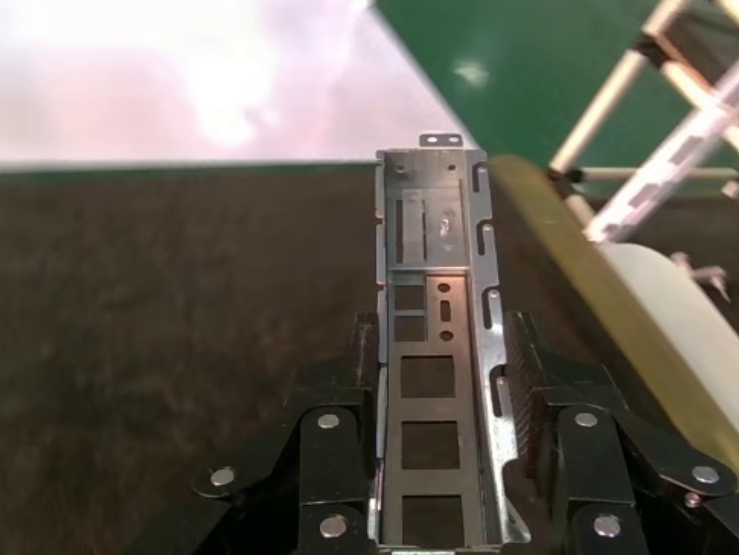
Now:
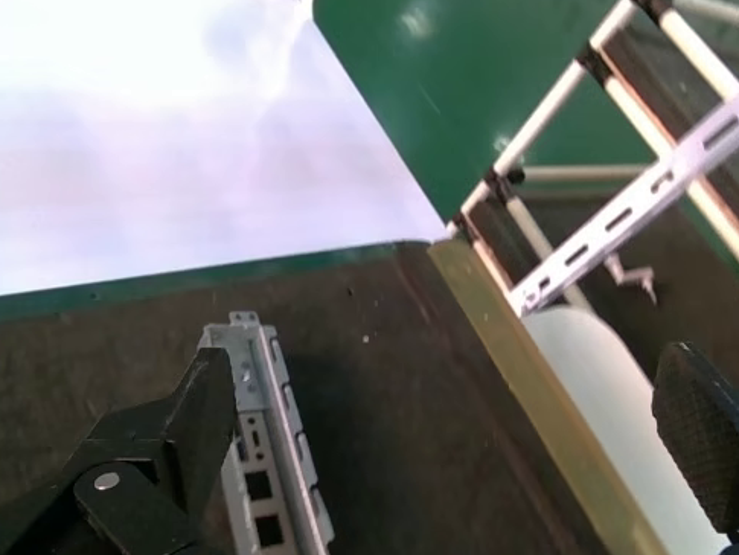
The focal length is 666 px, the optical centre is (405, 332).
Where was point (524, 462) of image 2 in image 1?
[594, 356]
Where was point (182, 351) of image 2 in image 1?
[244, 220]
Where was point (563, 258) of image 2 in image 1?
[626, 199]
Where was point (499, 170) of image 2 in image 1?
[557, 167]
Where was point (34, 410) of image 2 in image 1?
[99, 252]
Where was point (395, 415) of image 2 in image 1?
hidden
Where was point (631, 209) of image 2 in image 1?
[697, 135]
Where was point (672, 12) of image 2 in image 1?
out of view
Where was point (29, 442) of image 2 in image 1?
[94, 277]
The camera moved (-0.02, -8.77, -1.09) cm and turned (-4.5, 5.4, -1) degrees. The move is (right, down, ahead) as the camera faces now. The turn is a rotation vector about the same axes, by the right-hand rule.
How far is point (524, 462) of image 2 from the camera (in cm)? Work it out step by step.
In image 1: (594, 356)
Lens distortion: small
Without the rotation = (594, 356) rotated by (4.5, -5.4, 1) degrees = (528, 306)
Shift in y = 306 - 462 = -156 px
Pixels from centre = 306 - 332 = -26 px
Depth = (focal length * move down - pixels from centre * move ahead) / shift = (666 * (-8.77) - (-26) * (-1.09)) / (-156) = (-5840.82 - 28.34) / (-156) = -5869.16 / (-156) = 37.6 cm
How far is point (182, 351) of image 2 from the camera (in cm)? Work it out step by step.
In image 1: (244, 220)
Lens distortion: small
Without the rotation = (244, 220) rotated by (4.5, -5.4, 1) degrees = (175, 158)
Shift in y = 158 - 351 = -193 px
Pixels from centre = 158 - 332 = -174 px
Depth = (focal length * move down - pixels from centre * move ahead) / shift = (666 * (-8.77) - (-174) * (-1.09)) / (-193) = (-5840.82 - 189.66) / (-193) = -6030.48 / (-193) = 31.2 cm
